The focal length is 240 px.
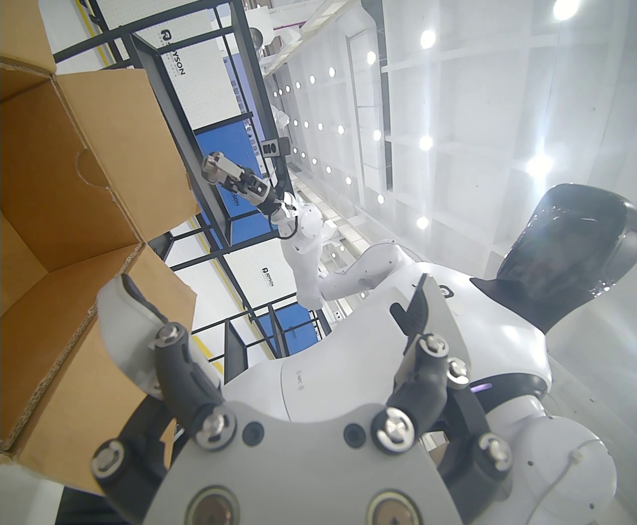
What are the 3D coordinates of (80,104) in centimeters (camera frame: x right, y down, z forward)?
(-27.9, -20.3, 27.1)

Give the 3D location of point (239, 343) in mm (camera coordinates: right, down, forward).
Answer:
(-495, 584, 1812)

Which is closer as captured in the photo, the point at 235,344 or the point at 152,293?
the point at 152,293

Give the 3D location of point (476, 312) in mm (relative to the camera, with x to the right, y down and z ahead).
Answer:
(271, 72, 367)

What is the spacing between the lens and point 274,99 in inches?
269.21

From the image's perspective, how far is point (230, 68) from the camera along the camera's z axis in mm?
2360

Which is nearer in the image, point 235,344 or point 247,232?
point 235,344

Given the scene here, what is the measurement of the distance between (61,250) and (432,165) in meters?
4.91

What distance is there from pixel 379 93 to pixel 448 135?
174.9cm

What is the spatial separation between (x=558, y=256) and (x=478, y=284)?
13.0cm

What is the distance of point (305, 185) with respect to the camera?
736.9 centimetres

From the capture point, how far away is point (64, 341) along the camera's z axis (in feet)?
0.61

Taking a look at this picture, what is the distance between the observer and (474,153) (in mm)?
3495

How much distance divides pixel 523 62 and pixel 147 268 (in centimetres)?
418.8

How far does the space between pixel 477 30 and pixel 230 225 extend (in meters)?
3.98

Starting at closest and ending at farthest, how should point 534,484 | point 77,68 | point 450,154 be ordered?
point 534,484
point 77,68
point 450,154

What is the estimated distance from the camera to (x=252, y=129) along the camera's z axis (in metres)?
2.64

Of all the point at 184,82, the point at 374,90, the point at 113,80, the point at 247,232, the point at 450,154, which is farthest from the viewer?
the point at 374,90

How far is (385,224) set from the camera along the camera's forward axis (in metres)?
5.81

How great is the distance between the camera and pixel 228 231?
1150 mm

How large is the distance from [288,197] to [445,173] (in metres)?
4.57

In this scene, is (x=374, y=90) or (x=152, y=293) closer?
(x=152, y=293)

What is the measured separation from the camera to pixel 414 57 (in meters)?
3.59
